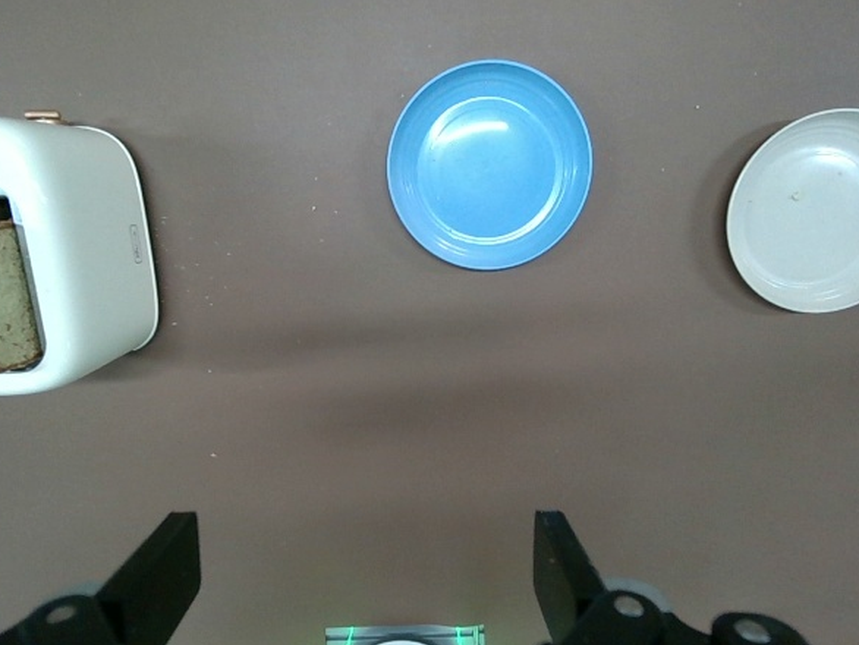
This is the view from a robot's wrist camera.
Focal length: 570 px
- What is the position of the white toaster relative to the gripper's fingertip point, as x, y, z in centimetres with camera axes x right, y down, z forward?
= (-26.4, -16.5, 29.2)
